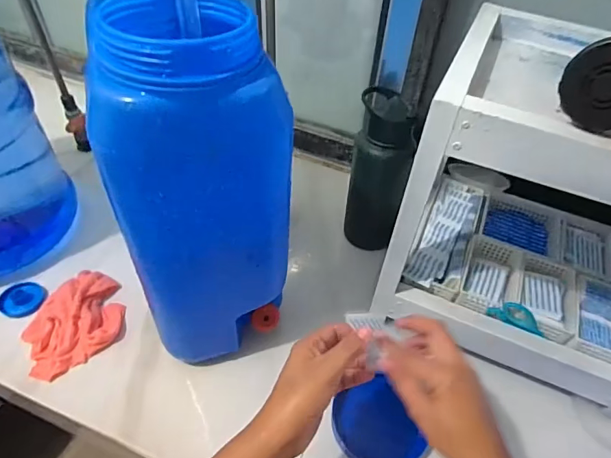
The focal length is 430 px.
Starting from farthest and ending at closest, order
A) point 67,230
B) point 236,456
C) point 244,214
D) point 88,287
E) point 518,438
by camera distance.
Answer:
point 67,230
point 88,287
point 518,438
point 244,214
point 236,456

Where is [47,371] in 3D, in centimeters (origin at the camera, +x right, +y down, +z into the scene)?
(-32.3, 17.9, 55.3)

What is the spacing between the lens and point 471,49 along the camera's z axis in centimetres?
45.7

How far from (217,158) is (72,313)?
0.356m

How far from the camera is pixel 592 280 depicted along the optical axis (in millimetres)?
592

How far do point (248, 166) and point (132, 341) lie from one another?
338 millimetres

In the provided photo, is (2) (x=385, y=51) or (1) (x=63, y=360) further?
(2) (x=385, y=51)

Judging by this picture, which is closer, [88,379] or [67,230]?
[88,379]

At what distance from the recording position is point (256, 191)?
423 millimetres

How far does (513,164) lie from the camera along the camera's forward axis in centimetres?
38.0

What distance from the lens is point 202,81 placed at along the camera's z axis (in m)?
0.313

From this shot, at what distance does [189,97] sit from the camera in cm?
33.2

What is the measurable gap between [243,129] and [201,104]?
0.040m

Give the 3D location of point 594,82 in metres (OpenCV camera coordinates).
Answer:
(0.233, -0.117, 0.339)

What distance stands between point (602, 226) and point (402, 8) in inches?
18.46

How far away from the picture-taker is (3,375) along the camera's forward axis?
0.559 meters

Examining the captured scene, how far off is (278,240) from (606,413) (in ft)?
1.595

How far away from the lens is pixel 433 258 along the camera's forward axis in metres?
0.605

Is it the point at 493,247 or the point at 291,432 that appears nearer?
the point at 291,432

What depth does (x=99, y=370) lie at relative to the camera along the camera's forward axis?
564 millimetres

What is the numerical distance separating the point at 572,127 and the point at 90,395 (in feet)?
1.967

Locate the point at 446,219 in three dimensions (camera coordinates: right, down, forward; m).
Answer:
(0.218, -0.014, 0.654)

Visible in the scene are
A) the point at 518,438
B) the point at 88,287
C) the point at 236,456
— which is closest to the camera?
the point at 236,456
